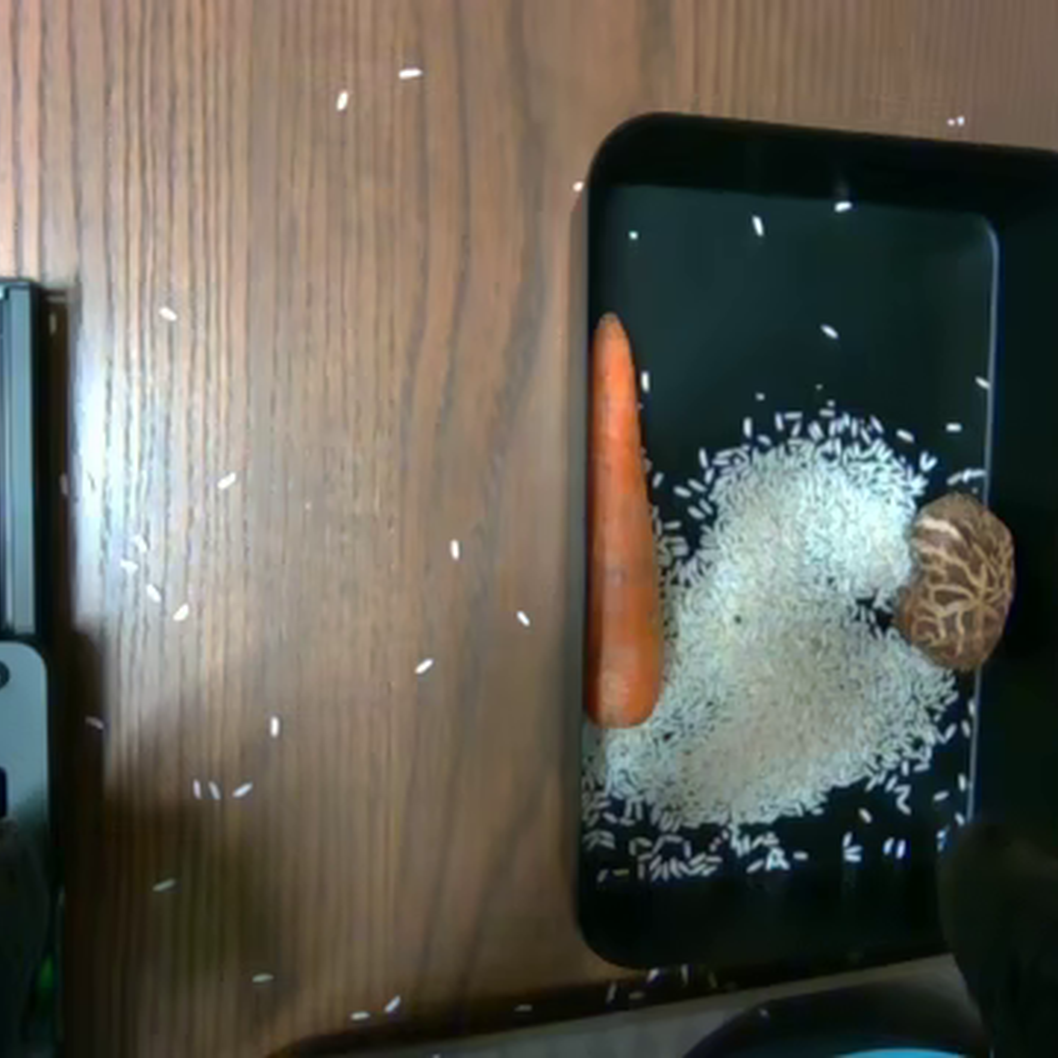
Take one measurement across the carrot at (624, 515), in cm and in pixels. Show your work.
Real size ≈ 12.8 cm
Edges: (622, 727), (627, 339)
Size in the image = √((627 − 622)² + (727 − 339)²) = 388 px
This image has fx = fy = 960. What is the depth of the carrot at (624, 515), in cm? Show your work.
Distance = focal length × real size / size in the image = 960 × 12.8 / 388 = 31.7 cm
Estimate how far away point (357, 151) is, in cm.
30.7
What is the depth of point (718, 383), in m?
0.336
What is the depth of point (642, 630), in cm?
31.2
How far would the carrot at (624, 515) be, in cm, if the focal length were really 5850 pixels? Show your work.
Distance = focal length × real size / size in the image = 5850 × 12.8 / 388 = 193.0 cm
